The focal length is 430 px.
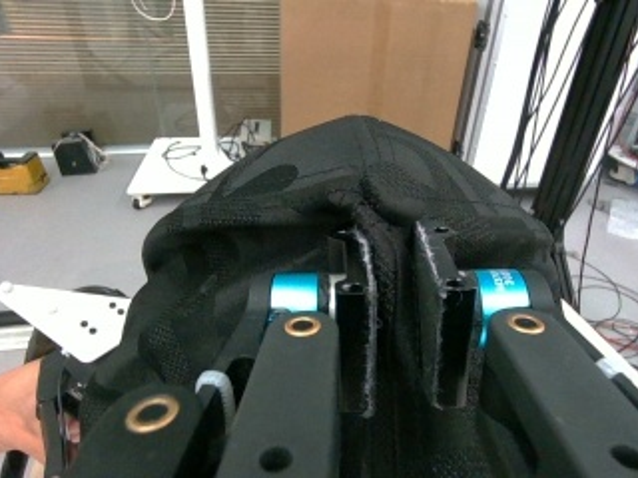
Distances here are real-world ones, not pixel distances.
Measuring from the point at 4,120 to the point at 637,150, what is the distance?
133.16 inches

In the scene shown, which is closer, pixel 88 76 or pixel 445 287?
pixel 445 287

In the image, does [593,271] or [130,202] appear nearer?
[593,271]

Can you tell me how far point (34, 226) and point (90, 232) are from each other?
0.241 metres

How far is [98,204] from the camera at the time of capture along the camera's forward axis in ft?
6.424

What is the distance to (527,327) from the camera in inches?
2.71

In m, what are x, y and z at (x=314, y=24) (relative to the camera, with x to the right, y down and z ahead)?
(-0.016, -0.789, 1.592)

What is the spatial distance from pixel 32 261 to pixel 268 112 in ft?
4.274

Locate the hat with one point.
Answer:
[319,190]

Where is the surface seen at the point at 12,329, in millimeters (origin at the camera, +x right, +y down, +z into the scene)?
(-898, 267, 1318)

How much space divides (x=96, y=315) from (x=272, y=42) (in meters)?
2.142

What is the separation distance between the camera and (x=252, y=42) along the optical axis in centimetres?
214.8

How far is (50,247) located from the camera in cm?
167.4

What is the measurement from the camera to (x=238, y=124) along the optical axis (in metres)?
2.357

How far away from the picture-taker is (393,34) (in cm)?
163.0

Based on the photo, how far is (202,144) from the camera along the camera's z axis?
222.8 centimetres

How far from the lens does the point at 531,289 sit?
0.080 metres

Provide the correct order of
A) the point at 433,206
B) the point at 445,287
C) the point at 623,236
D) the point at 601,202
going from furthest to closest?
the point at 601,202 → the point at 623,236 → the point at 433,206 → the point at 445,287
